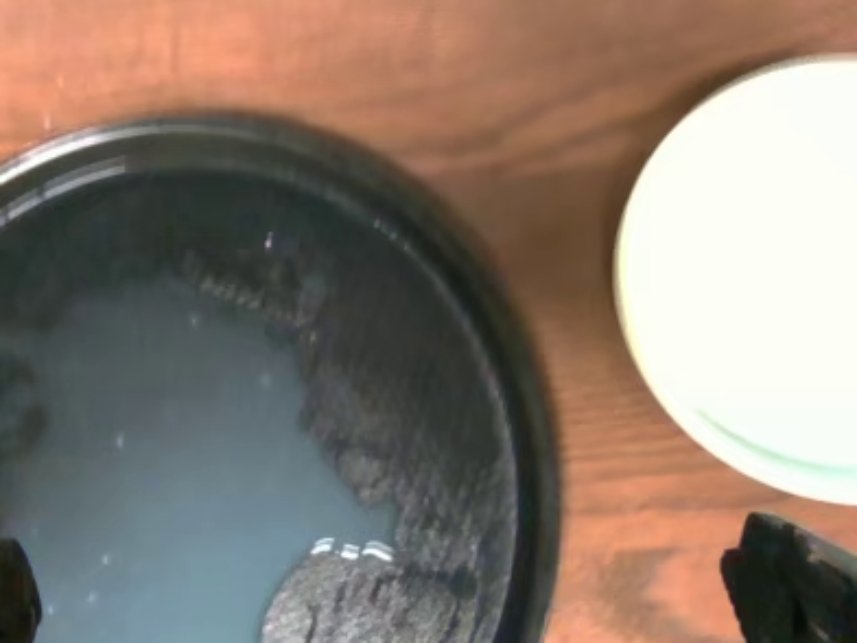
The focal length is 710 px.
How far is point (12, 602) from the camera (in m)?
0.091
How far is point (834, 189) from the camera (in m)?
0.321
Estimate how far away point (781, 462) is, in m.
0.296
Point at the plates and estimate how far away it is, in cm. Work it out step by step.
Location: (853, 263)
Edges: (841, 55), (841, 504)
Span in pixels = 504 − 55 = 449 px
Real span ≈ 19.2 cm
Depth = focal length × real span ÷ span in pixels = 710 × 19.2 ÷ 449 = 30.4 cm
